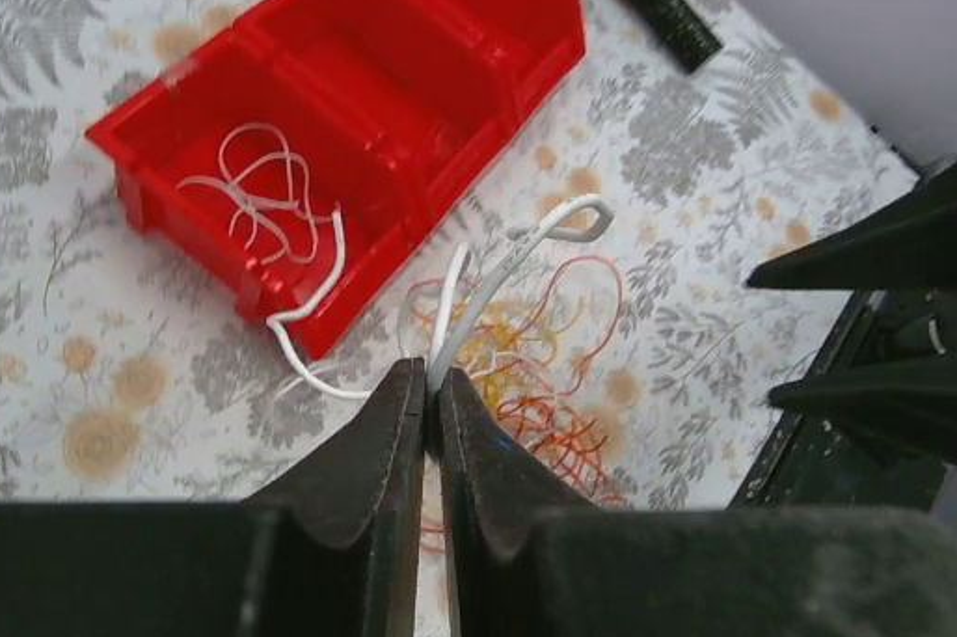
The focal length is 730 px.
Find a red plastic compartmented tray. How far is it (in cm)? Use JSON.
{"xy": [401, 62], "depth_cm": 55.9}
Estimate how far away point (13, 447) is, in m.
0.40
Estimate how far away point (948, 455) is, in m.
0.27
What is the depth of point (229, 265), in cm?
42.9
